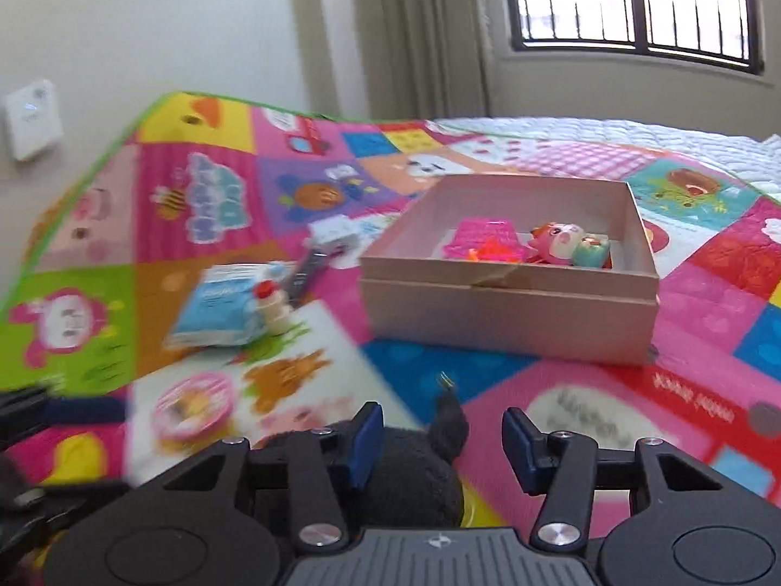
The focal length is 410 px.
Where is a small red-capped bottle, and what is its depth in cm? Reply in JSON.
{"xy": [271, 304], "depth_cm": 31.8}
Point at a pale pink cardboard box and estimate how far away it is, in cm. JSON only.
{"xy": [510, 306], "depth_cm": 25.0}
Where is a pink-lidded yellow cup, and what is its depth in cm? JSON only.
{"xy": [190, 415], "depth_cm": 18.9}
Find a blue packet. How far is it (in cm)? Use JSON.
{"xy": [217, 312], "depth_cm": 30.8}
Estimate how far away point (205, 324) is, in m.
0.302
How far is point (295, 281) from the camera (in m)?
0.375
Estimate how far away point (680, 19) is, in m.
1.360
